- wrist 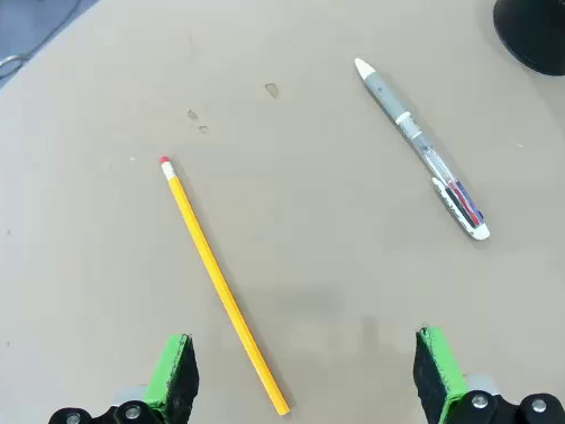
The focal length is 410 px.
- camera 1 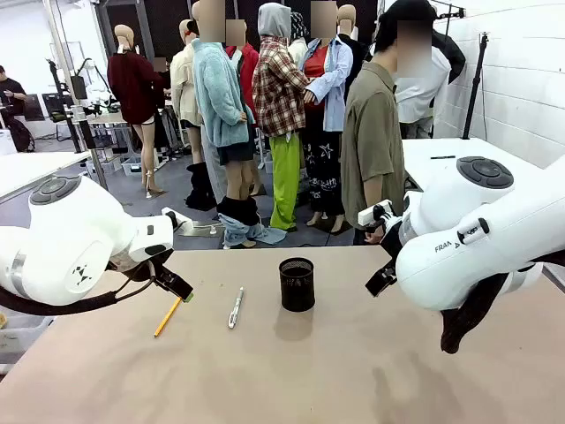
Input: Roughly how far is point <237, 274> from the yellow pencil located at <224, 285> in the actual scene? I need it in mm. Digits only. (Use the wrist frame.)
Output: 12
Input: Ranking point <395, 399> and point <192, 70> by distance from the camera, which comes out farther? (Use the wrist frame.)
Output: point <192, 70>
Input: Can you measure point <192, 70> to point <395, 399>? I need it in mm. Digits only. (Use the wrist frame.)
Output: 264
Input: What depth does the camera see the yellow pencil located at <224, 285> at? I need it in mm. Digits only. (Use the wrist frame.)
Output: 251
